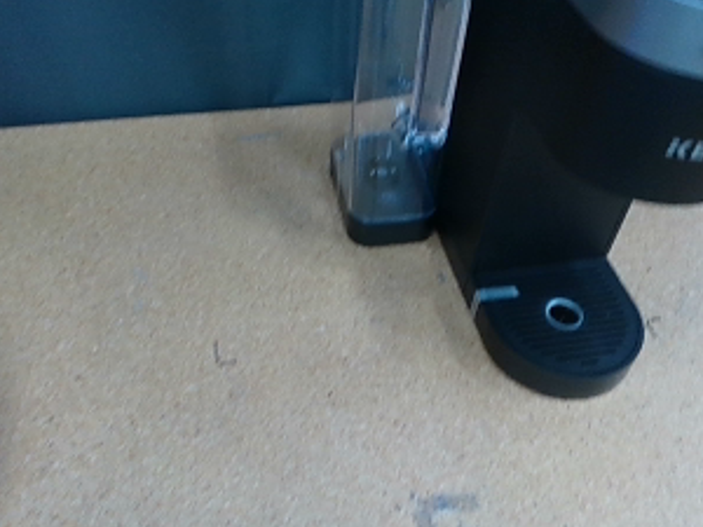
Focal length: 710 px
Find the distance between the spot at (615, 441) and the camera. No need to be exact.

50 centimeters

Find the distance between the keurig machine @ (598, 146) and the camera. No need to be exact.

37 centimeters

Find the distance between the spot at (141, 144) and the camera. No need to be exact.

69 centimeters

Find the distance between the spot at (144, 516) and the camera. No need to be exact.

45 centimeters

